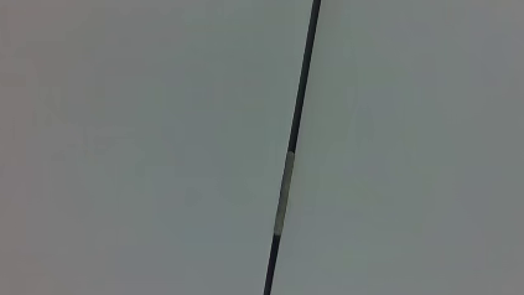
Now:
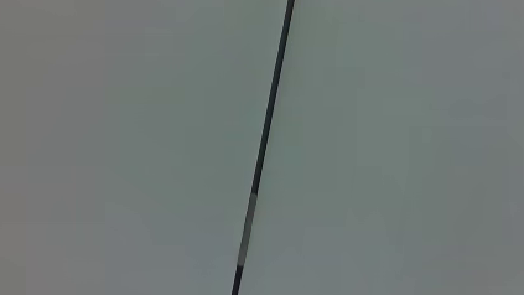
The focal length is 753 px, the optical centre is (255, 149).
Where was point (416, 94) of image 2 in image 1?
[482, 31]
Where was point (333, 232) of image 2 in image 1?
[384, 196]
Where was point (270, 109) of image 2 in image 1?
[308, 54]
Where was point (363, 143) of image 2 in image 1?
[418, 90]
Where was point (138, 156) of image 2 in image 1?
[155, 113]
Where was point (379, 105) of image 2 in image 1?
[437, 46]
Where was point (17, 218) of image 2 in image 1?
[21, 187]
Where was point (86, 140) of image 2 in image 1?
[95, 96]
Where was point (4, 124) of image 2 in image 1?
[1, 79]
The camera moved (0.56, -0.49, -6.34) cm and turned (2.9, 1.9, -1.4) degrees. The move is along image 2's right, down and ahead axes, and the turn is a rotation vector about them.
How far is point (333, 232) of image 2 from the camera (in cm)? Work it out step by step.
In image 1: (384, 196)
Lens distortion: small
Without the rotation = (384, 196) rotated by (-2.9, -1.9, 1.4) degrees = (357, 237)
Parallax in x = 357 - 333 = 24 px
Pixels from centre = 357 - 255 = 102 px
Depth = (focal length · move right - pixels from centre · move ahead) / parallax = (753 · 0.56 - 102 · (-6.34)) / 24 = (421.68 - (-646.68)) / 24 = 1068.36 / 24 = 44.5 cm
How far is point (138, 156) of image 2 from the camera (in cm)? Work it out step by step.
In image 1: (155, 113)
Lens distortion: small
Without the rotation = (155, 113) rotated by (-2.9, -1.9, 1.4) degrees = (130, 148)
Parallax in x = 130 - 138 = -8 px, too small to triangulate
Depth ≈ 45.5 cm
